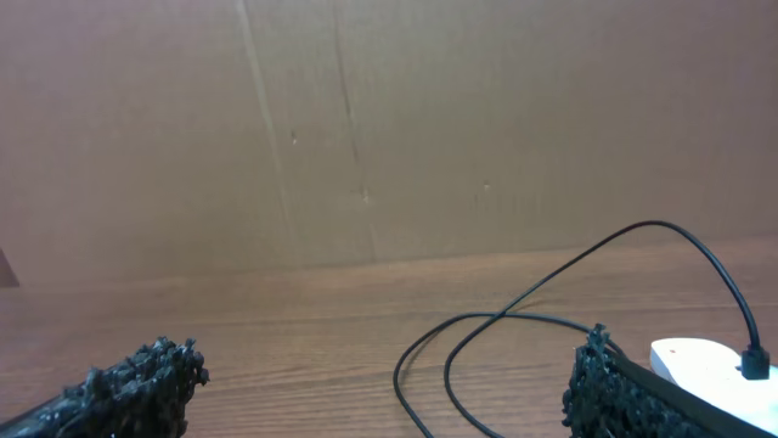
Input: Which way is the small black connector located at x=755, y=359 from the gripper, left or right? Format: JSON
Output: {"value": "right"}
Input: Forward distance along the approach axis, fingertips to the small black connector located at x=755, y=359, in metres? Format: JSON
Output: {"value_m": 0.129}
